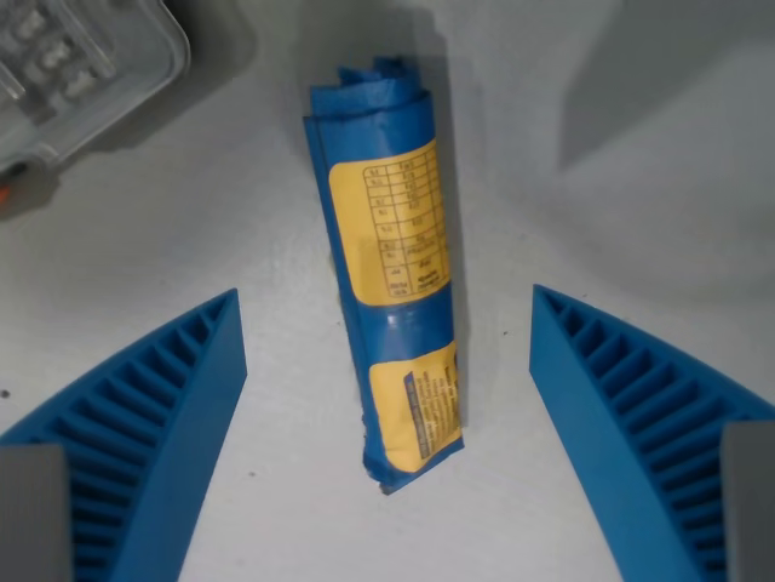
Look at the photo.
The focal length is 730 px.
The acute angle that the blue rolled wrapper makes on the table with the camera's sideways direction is 82°.
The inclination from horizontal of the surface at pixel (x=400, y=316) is 3°.
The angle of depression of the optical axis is 65°.
